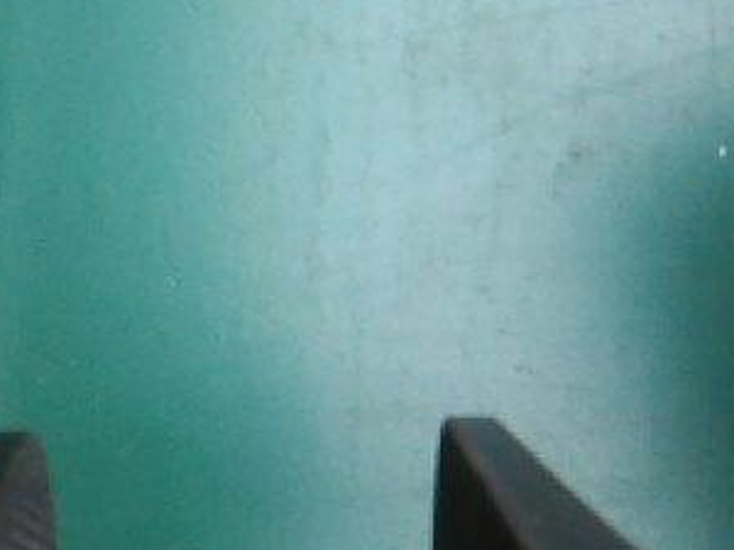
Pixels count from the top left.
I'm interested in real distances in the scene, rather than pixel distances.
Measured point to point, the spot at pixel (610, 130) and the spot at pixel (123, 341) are 11.6 cm apart.
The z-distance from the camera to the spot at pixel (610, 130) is 27.3 cm.
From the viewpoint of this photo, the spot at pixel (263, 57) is 26.4 cm away.
